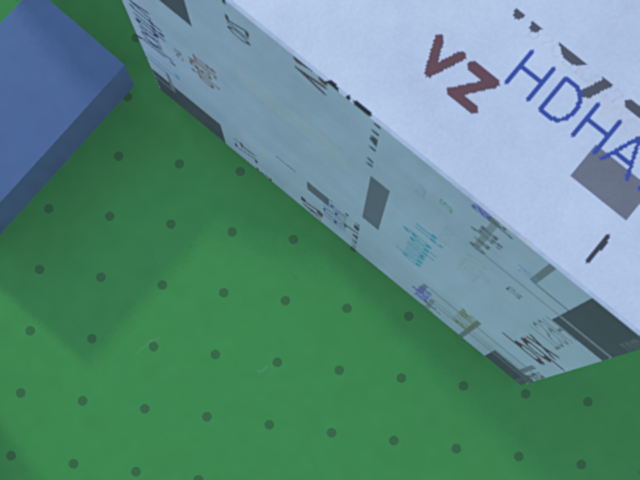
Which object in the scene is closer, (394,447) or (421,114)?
(421,114)

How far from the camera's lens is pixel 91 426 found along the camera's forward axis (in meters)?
0.532

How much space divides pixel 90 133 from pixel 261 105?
0.461 ft

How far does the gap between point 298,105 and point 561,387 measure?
0.197 m

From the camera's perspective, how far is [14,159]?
0.515 m

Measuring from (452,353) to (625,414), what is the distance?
6.4cm

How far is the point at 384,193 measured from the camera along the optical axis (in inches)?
15.78

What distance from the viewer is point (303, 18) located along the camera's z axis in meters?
0.335

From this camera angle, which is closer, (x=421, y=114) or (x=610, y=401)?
(x=421, y=114)

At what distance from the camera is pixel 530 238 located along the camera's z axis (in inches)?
12.93

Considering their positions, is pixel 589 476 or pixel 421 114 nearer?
pixel 421 114

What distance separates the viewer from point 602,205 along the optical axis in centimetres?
32.9

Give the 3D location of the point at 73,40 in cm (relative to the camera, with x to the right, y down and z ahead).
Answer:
(-8.4, -6.8, 52.0)

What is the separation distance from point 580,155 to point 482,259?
2.27 inches

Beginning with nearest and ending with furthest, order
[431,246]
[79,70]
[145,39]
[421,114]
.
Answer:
1. [421,114]
2. [431,246]
3. [145,39]
4. [79,70]

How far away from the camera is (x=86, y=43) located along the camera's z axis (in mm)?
520

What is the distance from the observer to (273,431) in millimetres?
532

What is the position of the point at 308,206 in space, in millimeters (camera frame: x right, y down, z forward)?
(-4, -12, 531)

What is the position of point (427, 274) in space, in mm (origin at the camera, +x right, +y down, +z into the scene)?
(33, 11, 468)

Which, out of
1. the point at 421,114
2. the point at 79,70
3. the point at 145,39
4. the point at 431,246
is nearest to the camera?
the point at 421,114

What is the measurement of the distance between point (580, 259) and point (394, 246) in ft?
0.472

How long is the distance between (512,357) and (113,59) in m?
0.168

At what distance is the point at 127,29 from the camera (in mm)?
551
